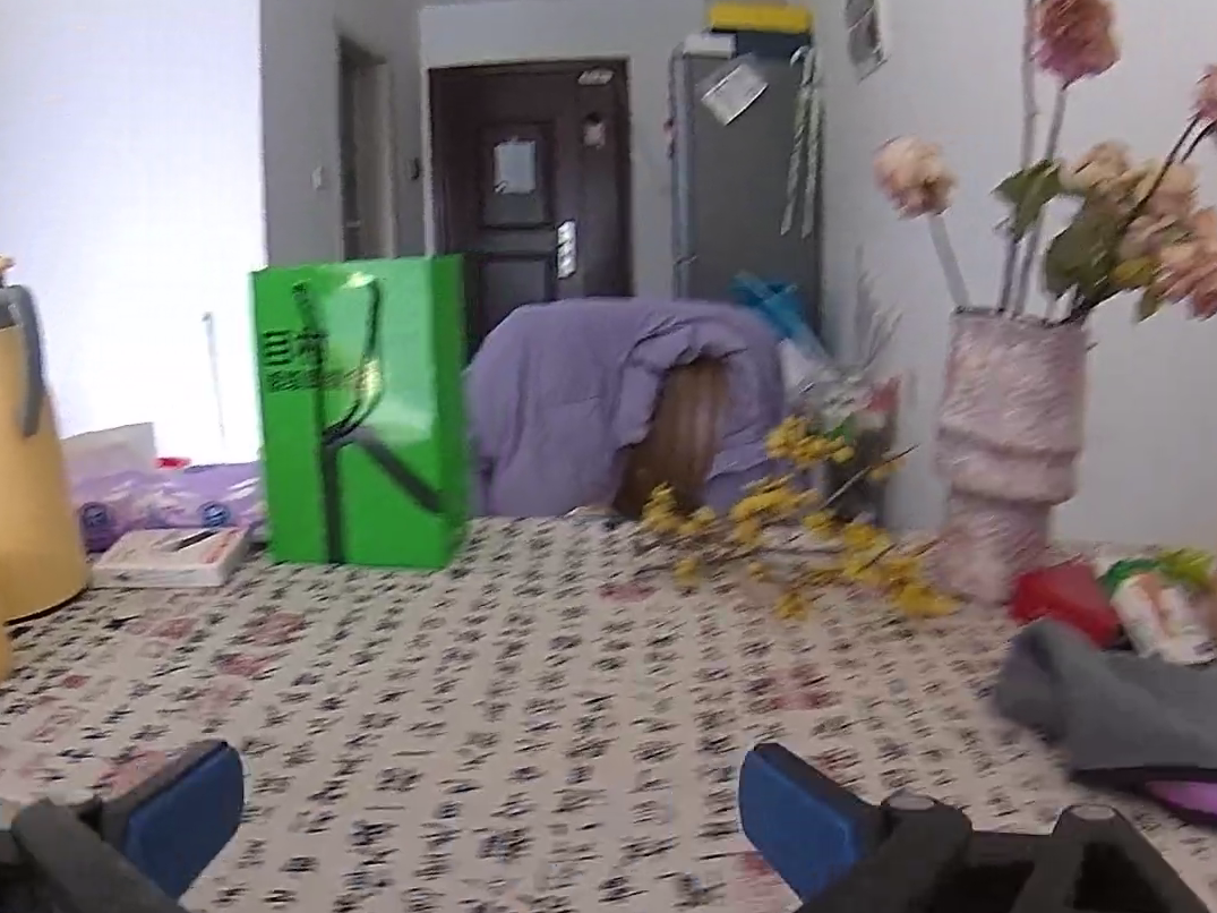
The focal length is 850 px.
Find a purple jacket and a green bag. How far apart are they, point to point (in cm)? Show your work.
Purple jacket: at (563, 387), depth ≈ 134.0 cm
Green bag: at (362, 347), depth ≈ 69.5 cm
Offset in the image plane ≈ 24.1 cm
Depth offset = 134.0 − 69.5 = 64.5 cm
Total distance = √(offset in the image plane² + depth offset²) = √(24.1² + 64.5²) = 68.9 cm
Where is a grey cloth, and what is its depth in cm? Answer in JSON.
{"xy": [1123, 715], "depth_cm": 37.5}
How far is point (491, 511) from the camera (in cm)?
140.0
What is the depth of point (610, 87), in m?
4.357
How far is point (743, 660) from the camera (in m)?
0.568
